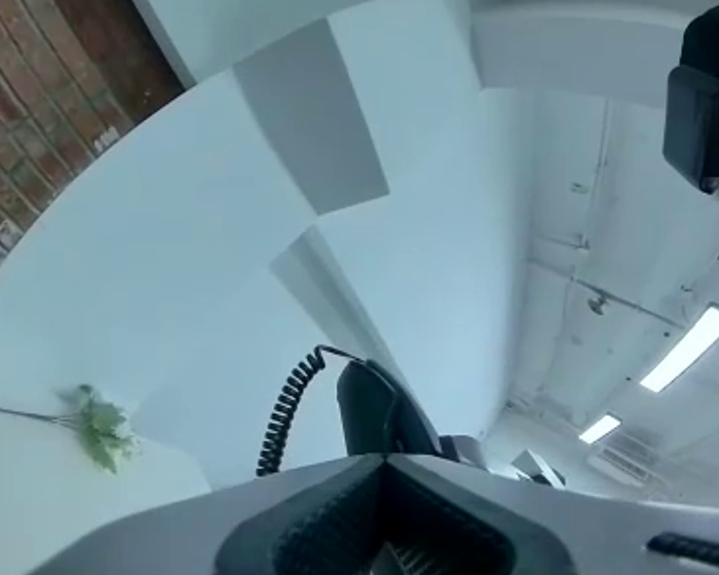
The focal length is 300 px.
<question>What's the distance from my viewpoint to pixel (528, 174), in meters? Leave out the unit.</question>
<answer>1.48</answer>
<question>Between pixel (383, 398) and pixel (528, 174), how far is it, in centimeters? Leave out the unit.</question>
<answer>174</answer>
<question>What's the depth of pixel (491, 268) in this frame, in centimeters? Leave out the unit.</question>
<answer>155</answer>
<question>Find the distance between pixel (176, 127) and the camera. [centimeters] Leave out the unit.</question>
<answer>44</answer>
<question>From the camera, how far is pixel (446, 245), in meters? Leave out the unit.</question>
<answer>1.16</answer>
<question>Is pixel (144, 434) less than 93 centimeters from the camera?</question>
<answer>yes</answer>
